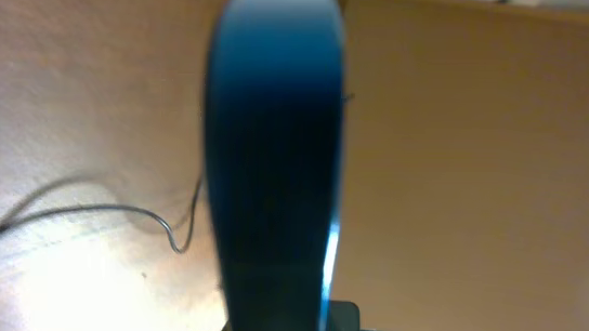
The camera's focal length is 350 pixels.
**What's the distance to the point at (175, 308) from the camera position (centimetres)? Answer in a sentence.**
The camera is 53.5 centimeters from the point at (175, 308).

**The point at (527, 135) — depth (centimetres)? Tell me briefly.**
About 69.6 centimeters.

**For this image, determine the depth of the point at (372, 300). Report lengths in centimetres. Answer in a sentence.**
It's 84.2 centimeters away.

**Estimate the true distance between the point at (175, 308) and the point at (426, 5). Report lengths in centimetres. Answer in a sentence.**
They're about 77.0 centimeters apart.

